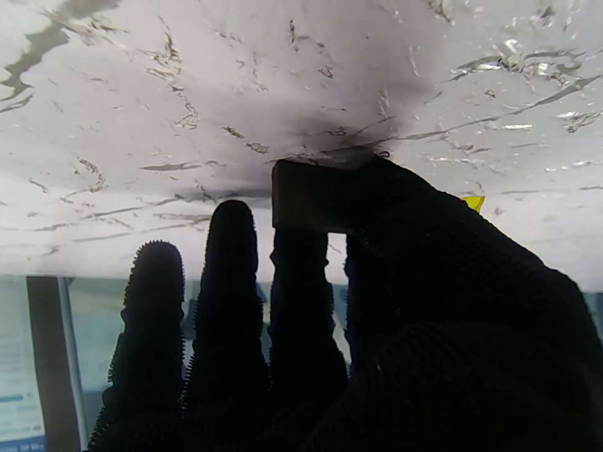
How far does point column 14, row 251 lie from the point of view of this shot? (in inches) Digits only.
9.5
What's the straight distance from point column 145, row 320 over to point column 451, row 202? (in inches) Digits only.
3.6
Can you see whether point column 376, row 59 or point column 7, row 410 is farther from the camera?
point column 7, row 410
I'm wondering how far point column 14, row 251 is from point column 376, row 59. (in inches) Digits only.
10.9
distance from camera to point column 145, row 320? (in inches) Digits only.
4.1
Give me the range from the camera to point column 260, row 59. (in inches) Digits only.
2.6
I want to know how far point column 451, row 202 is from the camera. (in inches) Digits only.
2.7
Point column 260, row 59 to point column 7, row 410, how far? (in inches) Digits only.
21.8
